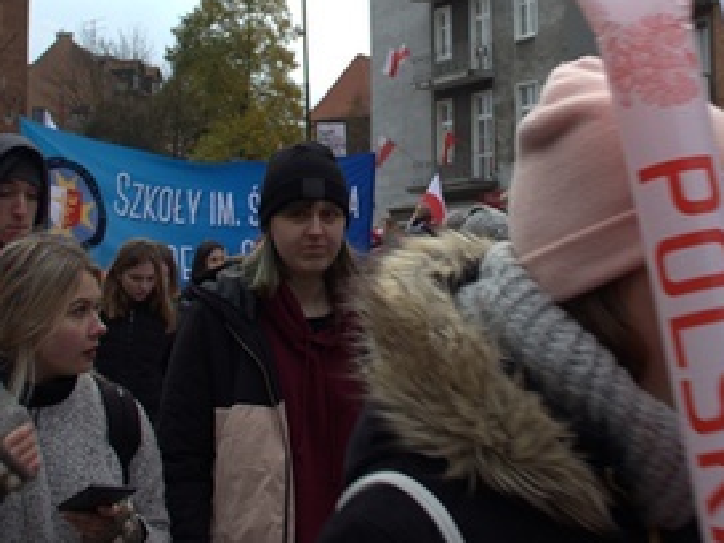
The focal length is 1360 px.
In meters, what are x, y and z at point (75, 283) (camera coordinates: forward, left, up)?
(3.56, 0.74, -0.03)

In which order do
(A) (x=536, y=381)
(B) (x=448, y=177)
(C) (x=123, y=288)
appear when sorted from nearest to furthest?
(A) (x=536, y=381) < (C) (x=123, y=288) < (B) (x=448, y=177)

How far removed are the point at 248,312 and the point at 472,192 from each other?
38927 mm

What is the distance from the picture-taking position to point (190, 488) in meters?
3.63

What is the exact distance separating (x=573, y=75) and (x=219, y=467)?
2179 mm

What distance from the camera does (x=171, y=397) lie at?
3.72 meters

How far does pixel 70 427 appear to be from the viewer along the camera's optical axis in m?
3.59

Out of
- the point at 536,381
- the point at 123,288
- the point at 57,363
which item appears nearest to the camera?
the point at 536,381

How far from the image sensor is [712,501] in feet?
4.38

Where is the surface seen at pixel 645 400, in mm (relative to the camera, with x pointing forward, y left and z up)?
(1507, -316, -144)

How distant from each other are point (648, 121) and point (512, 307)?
1.05ft

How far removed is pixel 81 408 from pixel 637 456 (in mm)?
2379

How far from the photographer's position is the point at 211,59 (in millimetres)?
47168

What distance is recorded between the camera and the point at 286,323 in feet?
12.5

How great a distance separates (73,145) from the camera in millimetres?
8553

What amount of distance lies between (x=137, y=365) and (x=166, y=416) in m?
4.18

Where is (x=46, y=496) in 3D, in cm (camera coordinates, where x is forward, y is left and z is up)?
(345, 77, -55)

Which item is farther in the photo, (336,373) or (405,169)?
(405,169)

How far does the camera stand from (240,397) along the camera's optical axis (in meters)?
3.64

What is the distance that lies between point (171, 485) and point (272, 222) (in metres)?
0.79

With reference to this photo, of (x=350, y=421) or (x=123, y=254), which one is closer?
(x=350, y=421)

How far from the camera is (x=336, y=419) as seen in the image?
3740 millimetres

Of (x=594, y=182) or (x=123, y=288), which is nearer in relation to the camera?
(x=594, y=182)
